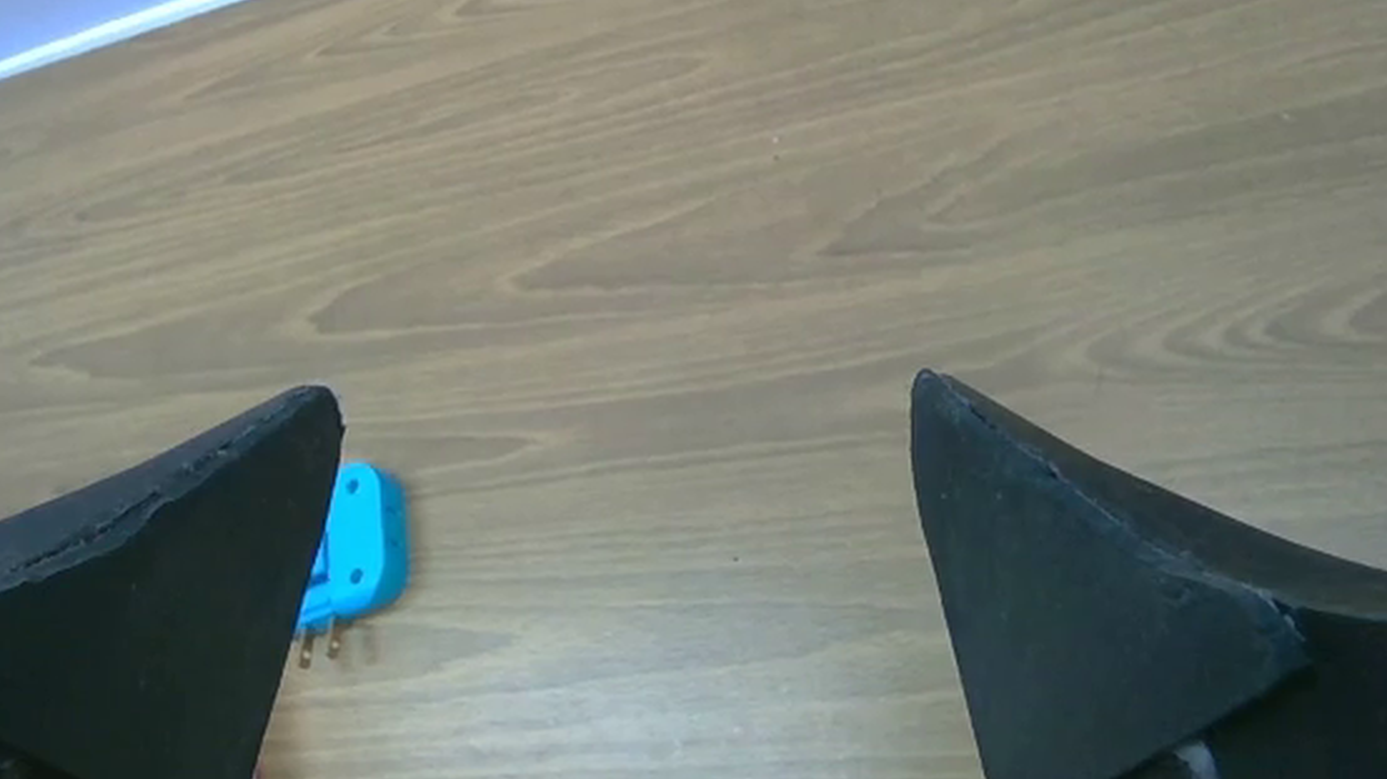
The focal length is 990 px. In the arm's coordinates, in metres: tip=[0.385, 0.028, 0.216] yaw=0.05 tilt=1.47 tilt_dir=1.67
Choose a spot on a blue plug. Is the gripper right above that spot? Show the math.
Blue plug: pixel (364, 554)
Spot straight below the gripper: (888, 659)
Offset right in the image ≈ -0.184 m
Offset up in the image ≈ 0.049 m
Image right, in the arm's axes = (cos(yaw), sin(yaw)) = (cos(0.05), sin(0.05)) = (0.999, 0.050)
Image up, in the arm's axes = (-sin(yaw), cos(yaw)) = (-0.050, 0.999)
Move = offset right × image right + offset up × image up = -0.184 × (0.999, 0.050) + 0.049 × (-0.050, 0.999) = (-0.186, 0.040) m
Target = tip + move = (0.385, 0.028) + (-0.186, 0.040) = (0.199, 0.068) m
Length of the move = √((-0.186)² + 0.040²) = 0.190 m
Lined up (within 0.02 m)? 0.190 ≥ 0.02, so no
